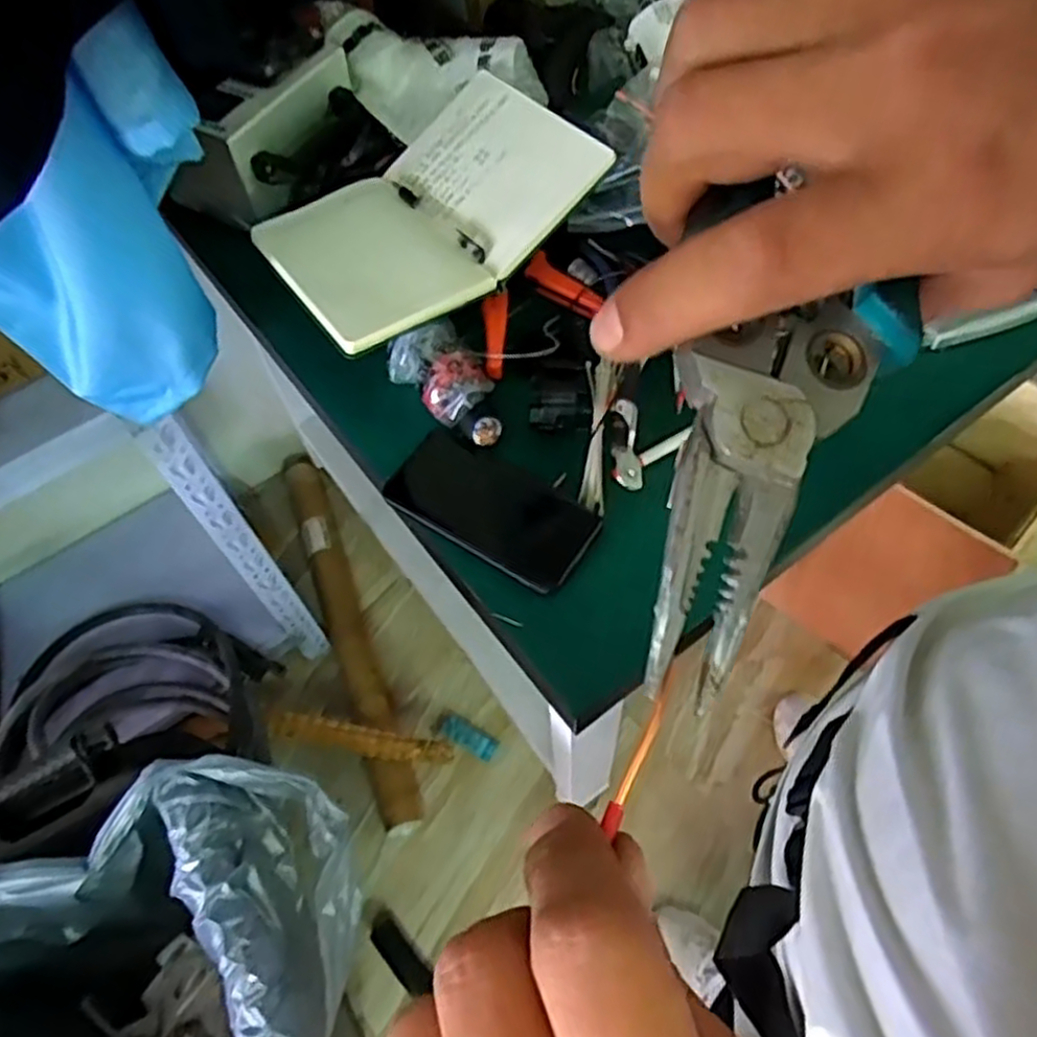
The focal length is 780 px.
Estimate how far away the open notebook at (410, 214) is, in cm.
69.2
